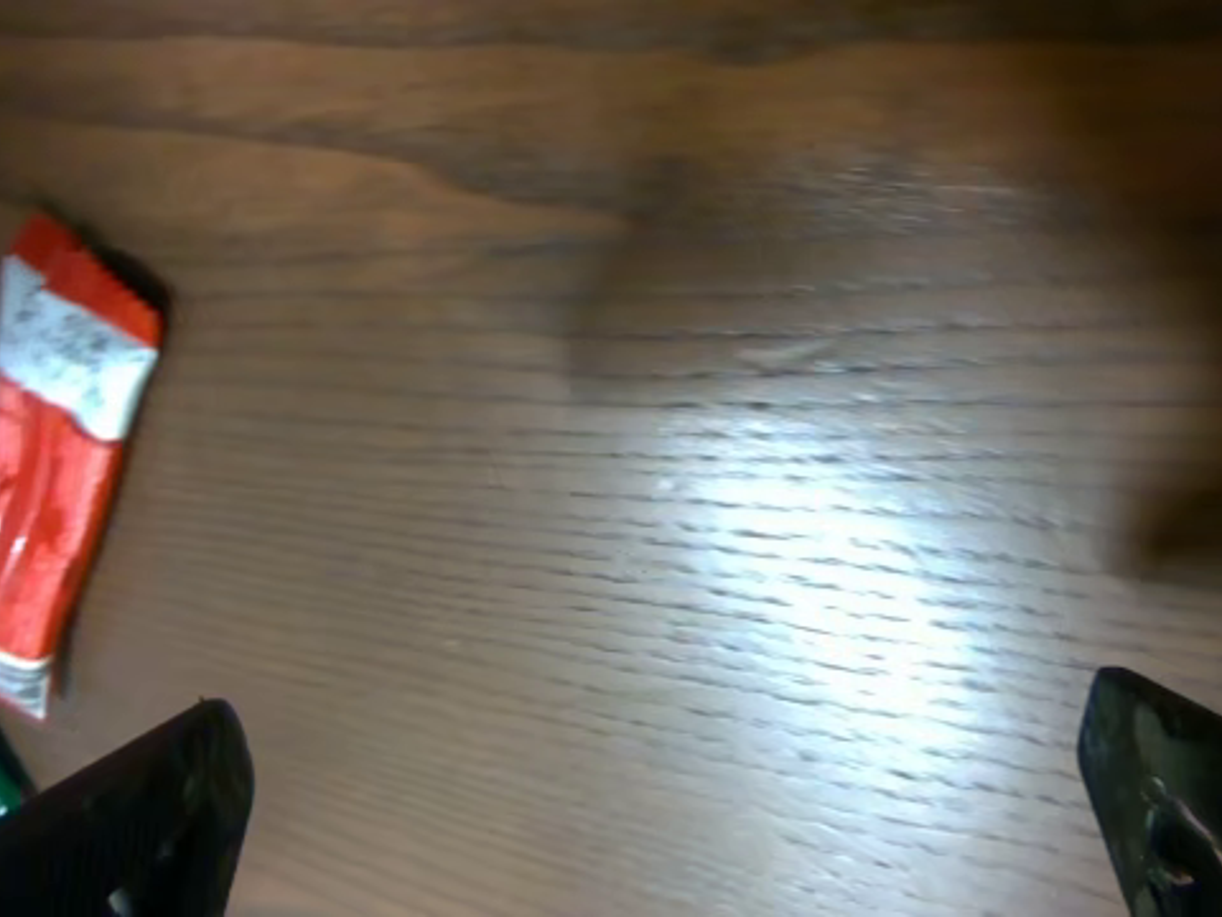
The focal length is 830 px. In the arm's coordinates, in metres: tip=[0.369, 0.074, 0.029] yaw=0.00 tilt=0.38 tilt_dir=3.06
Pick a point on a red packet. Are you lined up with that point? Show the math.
Red packet: pixel (77, 329)
Spot straight below the gripper: (741, 580)
Offset right in the image ≈ -0.133 m
Offset up in the image ≈ 0.030 m
Image right, in the arm's axes = (cos(yaw), sin(yaw)) = (cos(0.00), sin(0.00)) = (1.000, 0.000)
Image up, in the arm's axes = (-sin(yaw), cos(yaw)) = (0.000, 1.000)
Move = offset right × image right + offset up × image up = -0.133 × (1.000, 0.000) + 0.030 × (0.000, 1.000) = (-0.133, 0.030) m
New position = tip + move = (0.369, 0.074) + (-0.133, 0.030) = (0.236, 0.104) m
Distance to move = √((-0.133)² + 0.030²) = 0.136 m
Lined up (within 0.02 m)? 0.136 ≥ 0.02, so no
